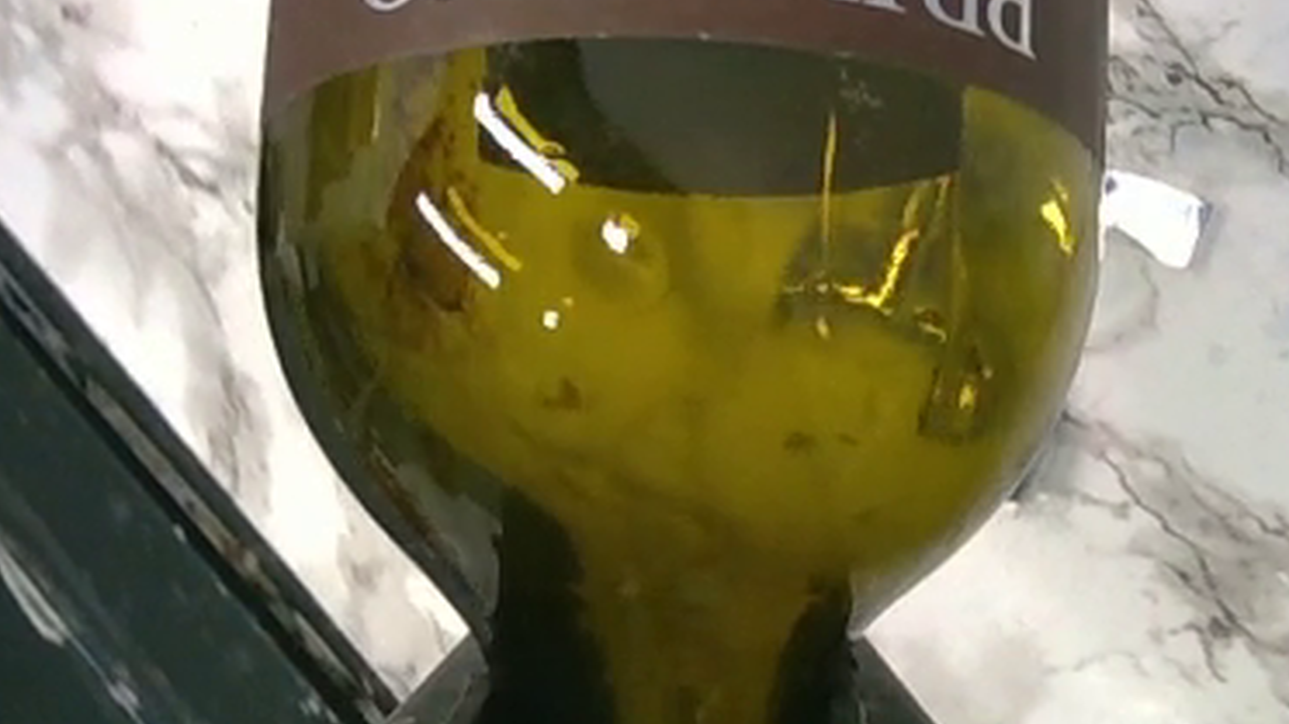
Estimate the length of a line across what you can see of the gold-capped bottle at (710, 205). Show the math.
Real size: about 6.7 cm
Edge pixels: (261, 200), (1096, 211)
Size in the image = sqrt((1096 - 261)^2 + (211 - 200)^2) = 835 px
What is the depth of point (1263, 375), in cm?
29.7
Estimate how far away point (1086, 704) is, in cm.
32.1
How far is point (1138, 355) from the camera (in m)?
0.31
